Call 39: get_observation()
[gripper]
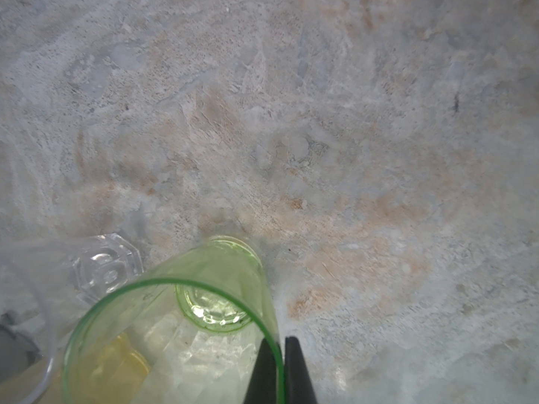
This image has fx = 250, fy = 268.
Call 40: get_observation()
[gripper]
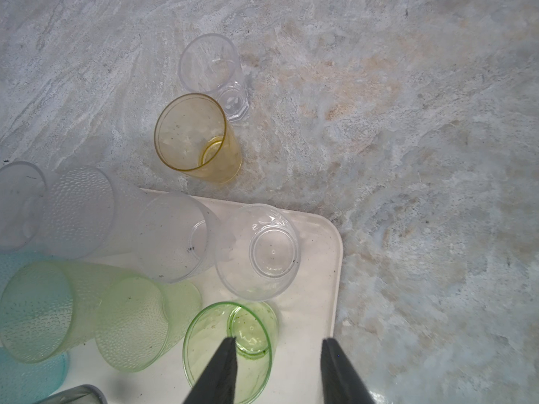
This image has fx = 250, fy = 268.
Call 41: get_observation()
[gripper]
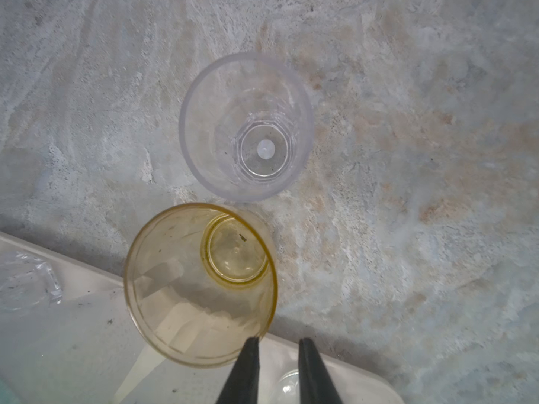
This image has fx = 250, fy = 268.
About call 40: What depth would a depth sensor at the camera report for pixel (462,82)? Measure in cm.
Estimated at 27.2 cm.
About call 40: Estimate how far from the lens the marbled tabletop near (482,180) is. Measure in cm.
Its depth is about 25.0 cm.
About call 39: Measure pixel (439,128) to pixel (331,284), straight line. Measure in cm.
I'd say 10.8 cm.
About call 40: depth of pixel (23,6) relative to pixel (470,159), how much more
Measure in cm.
Something like 19.5 cm.
